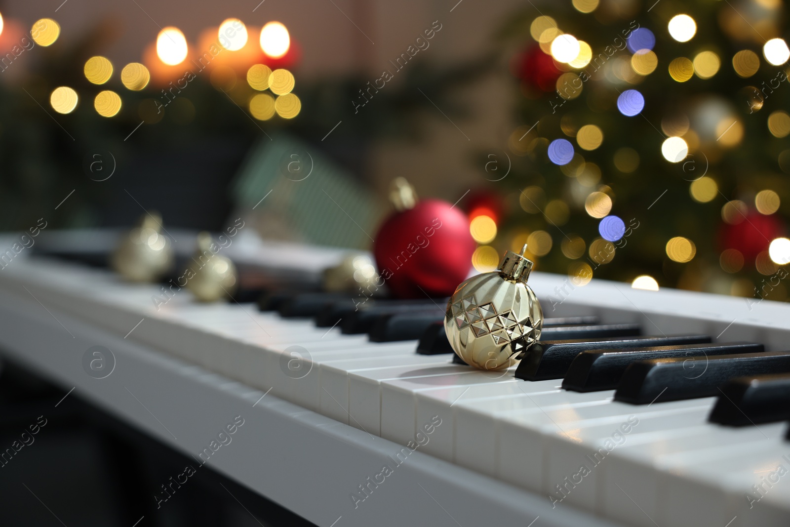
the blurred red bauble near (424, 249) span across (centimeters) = 5.9
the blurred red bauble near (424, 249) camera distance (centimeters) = 59.0
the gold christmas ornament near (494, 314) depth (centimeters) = 43.6
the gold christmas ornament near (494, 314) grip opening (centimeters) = 3.9
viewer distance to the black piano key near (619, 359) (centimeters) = 41.5
